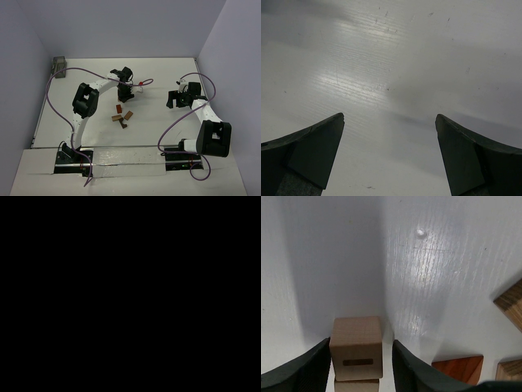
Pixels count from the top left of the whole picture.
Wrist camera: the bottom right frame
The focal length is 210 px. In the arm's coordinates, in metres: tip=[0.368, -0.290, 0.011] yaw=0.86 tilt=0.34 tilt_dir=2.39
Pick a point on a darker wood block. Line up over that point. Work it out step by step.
Darker wood block: at (519, 304)
Going straight down, the gripper lands at: (360, 342)
Error right in the picture ~ 0.096 m
Error up in the picture ~ 0.037 m
Picture right, in the arm's axes = (cos(yaw), sin(yaw)) = (cos(0.86), sin(0.86)) = (0.652, 0.758)
Picture up, in the arm's axes = (-sin(yaw), cos(yaw)) = (-0.758, 0.652)
Move = error right * picture right + error up * picture up = 0.096 * (0.652, 0.758) + 0.037 * (-0.758, 0.652) = (0.035, 0.097) m
Goal = tip + move = (0.368, -0.290) + (0.035, 0.097) = (0.403, -0.193) m
Length of the move = sqrt(0.035**2 + 0.097**2) = 0.103 m
Lined up already (within 0.02 m)? 0.103 >= 0.02, so no
